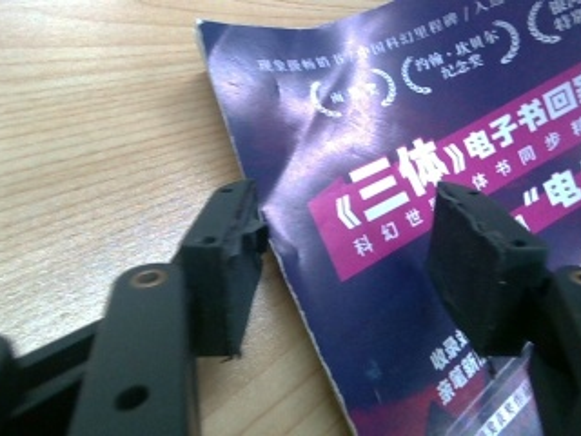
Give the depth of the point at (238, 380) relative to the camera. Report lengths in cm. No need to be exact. 9 cm
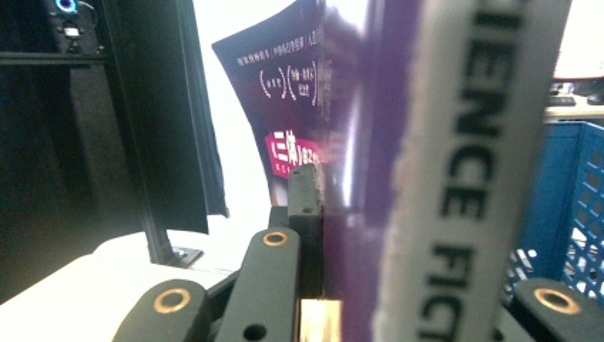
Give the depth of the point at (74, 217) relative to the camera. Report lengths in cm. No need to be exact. 134 cm
